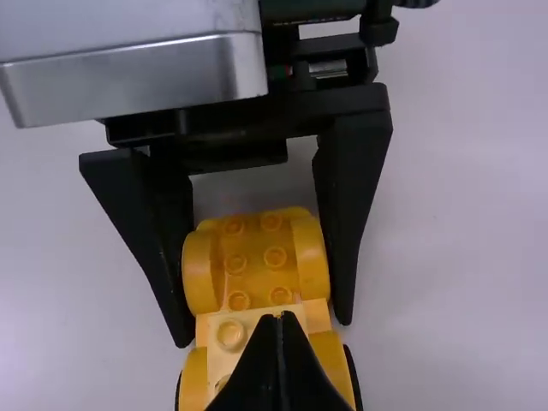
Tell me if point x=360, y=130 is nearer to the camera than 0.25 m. yes
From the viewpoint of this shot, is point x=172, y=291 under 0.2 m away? yes
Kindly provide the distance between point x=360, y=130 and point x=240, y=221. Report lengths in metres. 0.055 m
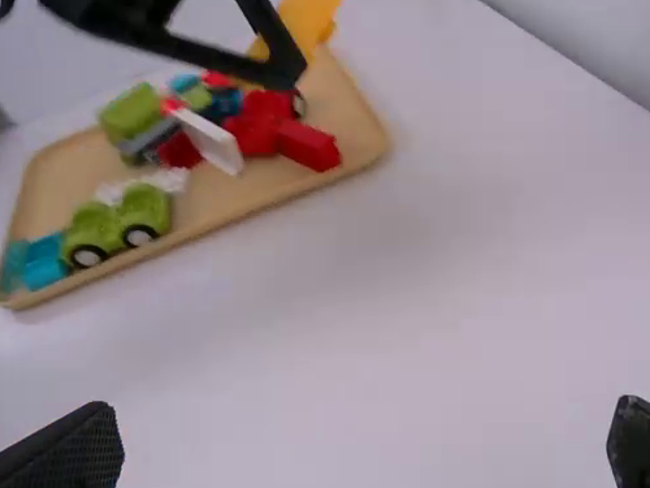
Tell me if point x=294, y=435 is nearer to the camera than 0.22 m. no
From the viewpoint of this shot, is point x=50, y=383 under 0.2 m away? no
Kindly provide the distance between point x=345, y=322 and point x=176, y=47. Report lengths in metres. 0.209 m
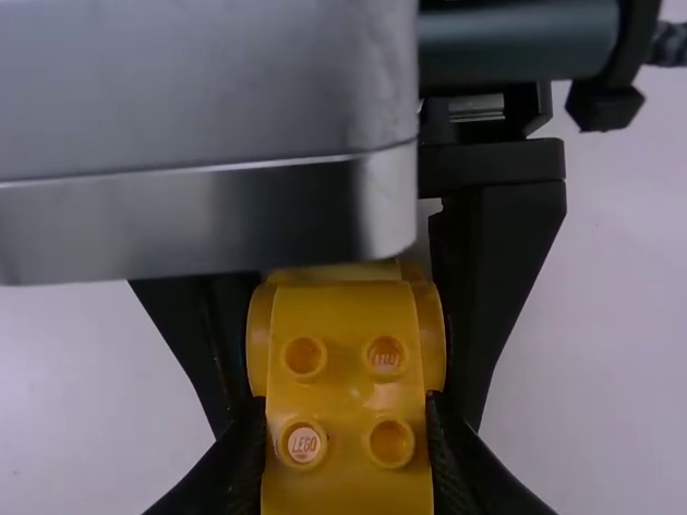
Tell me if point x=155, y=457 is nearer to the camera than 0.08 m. no
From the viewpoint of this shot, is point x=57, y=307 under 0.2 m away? yes
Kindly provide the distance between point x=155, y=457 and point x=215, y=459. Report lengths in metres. 0.084 m
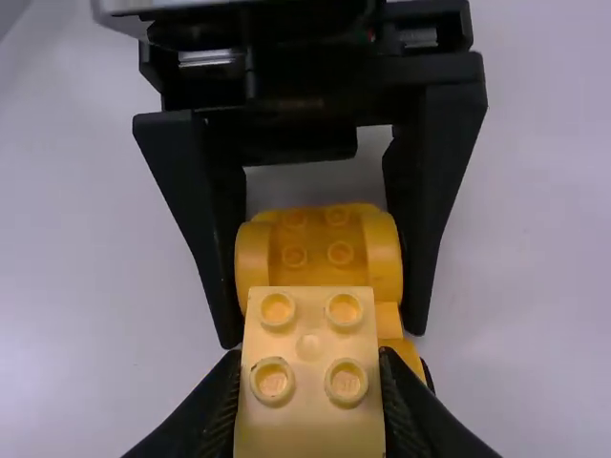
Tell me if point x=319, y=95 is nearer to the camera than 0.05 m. no
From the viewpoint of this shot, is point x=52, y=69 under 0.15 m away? no
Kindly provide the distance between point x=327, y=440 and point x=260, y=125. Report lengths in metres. 0.098 m
